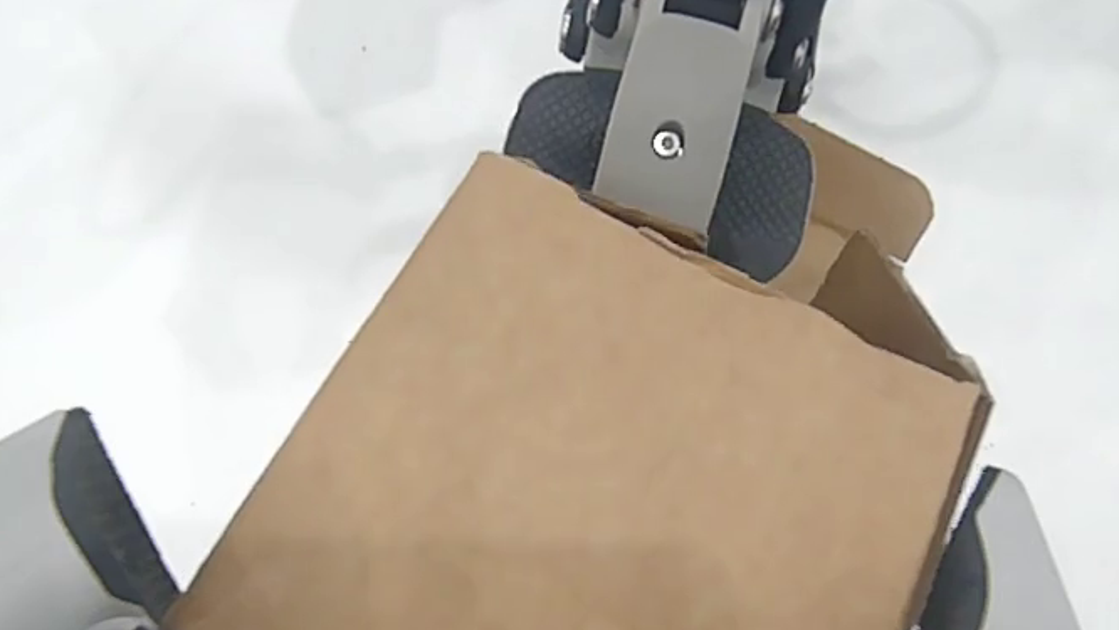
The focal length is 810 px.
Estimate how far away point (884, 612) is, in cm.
9.7
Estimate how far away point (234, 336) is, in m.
0.195
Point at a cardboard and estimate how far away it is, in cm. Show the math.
Pixel: (593, 536)
Endpoints: (372, 314), (915, 613)
Size in pixels = sqrt((915 - 372)**2 + (613 - 314)**2) = 620 px
Physical size ~ 7.8 cm
Distance from the camera = focal length * physical size / size in pixels = 810 * 7.8 / 620 = 10.2 cm
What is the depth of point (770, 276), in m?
0.155
